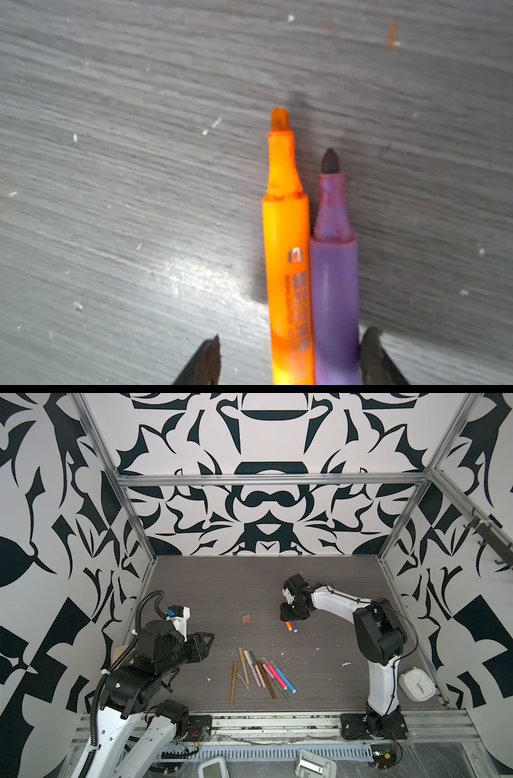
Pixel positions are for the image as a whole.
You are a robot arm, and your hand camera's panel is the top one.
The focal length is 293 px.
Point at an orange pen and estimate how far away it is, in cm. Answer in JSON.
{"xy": [286, 276], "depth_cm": 9.2}
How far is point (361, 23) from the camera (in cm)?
8.8
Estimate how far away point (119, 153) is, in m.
0.113
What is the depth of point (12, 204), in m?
0.127
